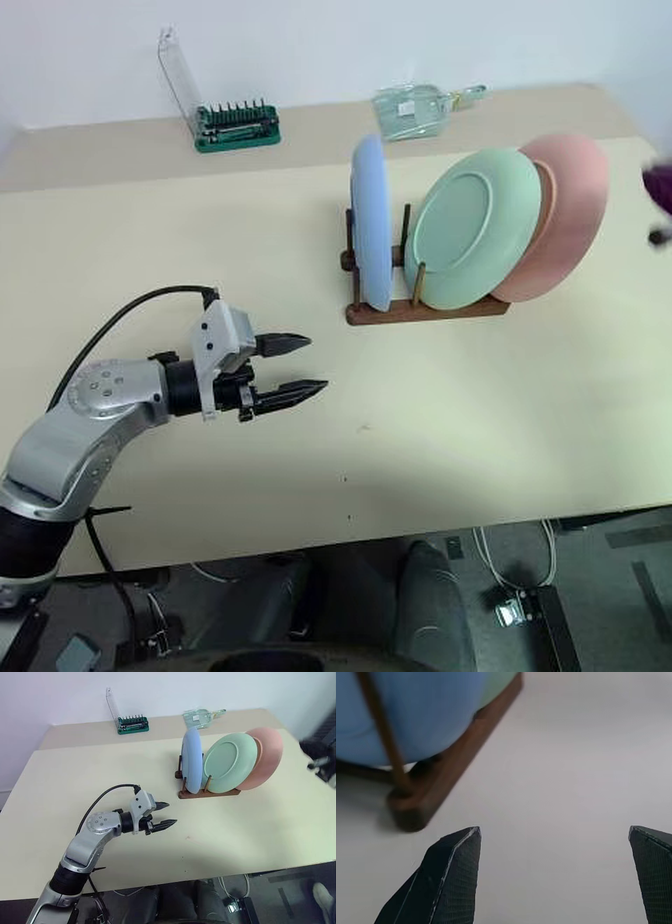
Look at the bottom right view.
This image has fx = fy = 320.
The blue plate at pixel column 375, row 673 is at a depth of 0.140 metres.
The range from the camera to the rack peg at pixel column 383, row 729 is 0.161 metres.
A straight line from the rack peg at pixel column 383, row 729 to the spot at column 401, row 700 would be 0.020 metres long.
